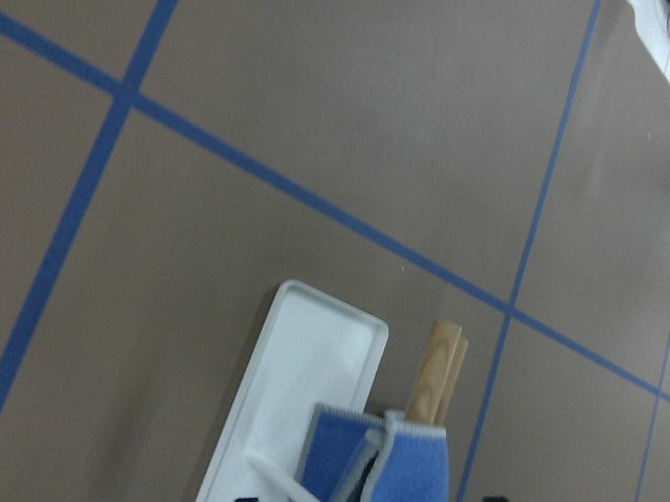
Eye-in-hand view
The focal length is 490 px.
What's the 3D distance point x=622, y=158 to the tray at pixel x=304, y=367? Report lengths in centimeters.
My estimate is 51.2 centimeters.

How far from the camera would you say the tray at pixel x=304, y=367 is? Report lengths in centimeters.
Depth: 35.9 centimeters.

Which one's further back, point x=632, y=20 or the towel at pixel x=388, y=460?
I'd go with point x=632, y=20.

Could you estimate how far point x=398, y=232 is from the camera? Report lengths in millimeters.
Roughly 409 millimeters from the viewpoint.

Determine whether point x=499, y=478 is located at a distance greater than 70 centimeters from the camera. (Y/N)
N

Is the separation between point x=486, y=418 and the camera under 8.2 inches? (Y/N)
N

